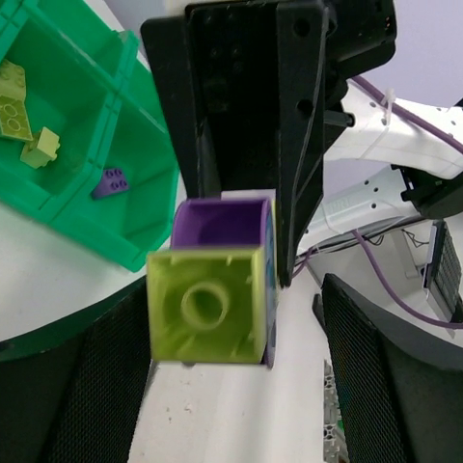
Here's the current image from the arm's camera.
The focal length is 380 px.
Looking at the image, how far left or right of the fingertips is the purple brick @ (108, 182) in centimetres? Answer: Left: 18.1 centimeters
how much to nudge the hand left or right for the green tray @ (133, 245)
(in centimetres) Answer: Left: 14.1 centimeters
What's the remaining forward stroke to the green tray @ (133, 245) in centimetres? Answer: About 18.9 centimeters
